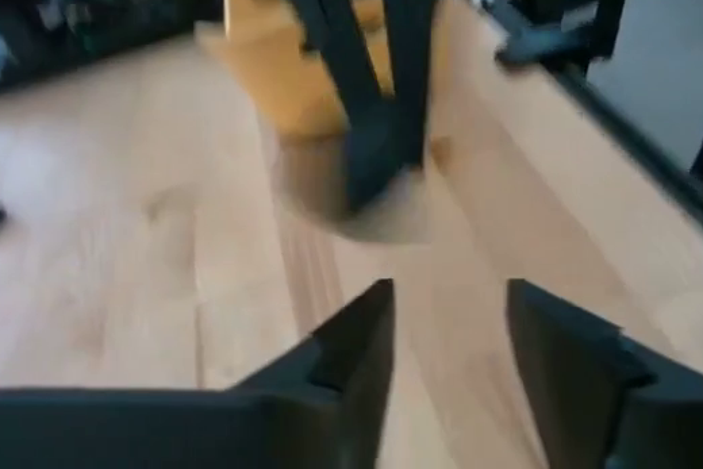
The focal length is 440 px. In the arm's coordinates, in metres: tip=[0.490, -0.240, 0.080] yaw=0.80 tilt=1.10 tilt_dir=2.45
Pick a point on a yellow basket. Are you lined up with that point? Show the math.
Yellow basket: pixel (284, 79)
Going straight down, the gripper lands at: (472, 413)
Offset right in the image ≈ -0.084 m
Offset up in the image ≈ 0.162 m
Image right, in the arm's axes = (cos(yaw), sin(yaw)) = (cos(0.80), sin(0.80)) = (0.697, 0.717)
Image up, in the arm's axes = (-sin(yaw), cos(yaw)) = (-0.717, 0.697)
Move = offset right × image right + offset up × image up = -0.084 × (0.697, 0.717) + 0.162 × (-0.717, 0.697) = (-0.175, 0.053) m
Target = tip + move = (0.490, -0.240) + (-0.175, 0.053) = (0.315, -0.187) m
Length of the move = √((-0.175)² + 0.053²) = 0.183 m
Lined up (within 0.02 m)? 0.183 ≥ 0.02, so no
